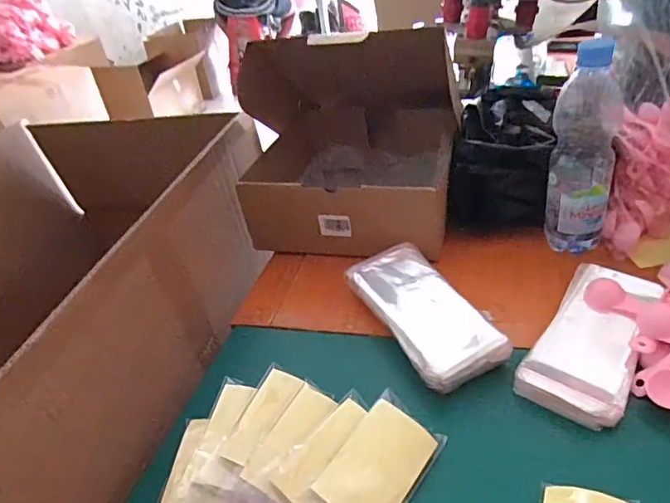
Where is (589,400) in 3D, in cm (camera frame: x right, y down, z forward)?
(21.3, 12.5, 39.2)

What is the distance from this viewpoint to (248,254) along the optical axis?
2.381 ft

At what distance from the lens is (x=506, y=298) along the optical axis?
1.833 feet

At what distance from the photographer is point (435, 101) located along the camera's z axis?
0.704m

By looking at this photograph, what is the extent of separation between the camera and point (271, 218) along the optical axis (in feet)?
2.116

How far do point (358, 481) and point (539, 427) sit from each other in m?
0.173

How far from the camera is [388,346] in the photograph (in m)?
0.507

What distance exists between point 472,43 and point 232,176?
423mm

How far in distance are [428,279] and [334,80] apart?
349 mm

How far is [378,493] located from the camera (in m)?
0.366

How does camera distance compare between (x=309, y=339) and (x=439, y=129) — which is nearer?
(x=309, y=339)

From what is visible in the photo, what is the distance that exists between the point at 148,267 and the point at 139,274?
1.2 cm

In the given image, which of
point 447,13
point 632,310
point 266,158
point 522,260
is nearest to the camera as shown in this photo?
point 632,310

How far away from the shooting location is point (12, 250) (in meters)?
0.841

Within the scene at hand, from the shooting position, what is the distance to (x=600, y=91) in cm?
46.3

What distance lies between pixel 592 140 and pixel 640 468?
31.3 centimetres

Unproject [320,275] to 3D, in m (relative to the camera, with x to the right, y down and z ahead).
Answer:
(-0.017, 0.030, 0.612)

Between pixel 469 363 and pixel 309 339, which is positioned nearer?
pixel 469 363

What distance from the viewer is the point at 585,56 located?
0.459m

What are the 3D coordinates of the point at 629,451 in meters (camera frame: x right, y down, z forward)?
(0.247, 0.167, 0.390)

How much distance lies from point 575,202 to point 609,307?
0.407 feet

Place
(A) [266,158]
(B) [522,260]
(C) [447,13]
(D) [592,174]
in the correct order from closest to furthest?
1. (D) [592,174]
2. (B) [522,260]
3. (A) [266,158]
4. (C) [447,13]

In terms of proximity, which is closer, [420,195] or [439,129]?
[420,195]
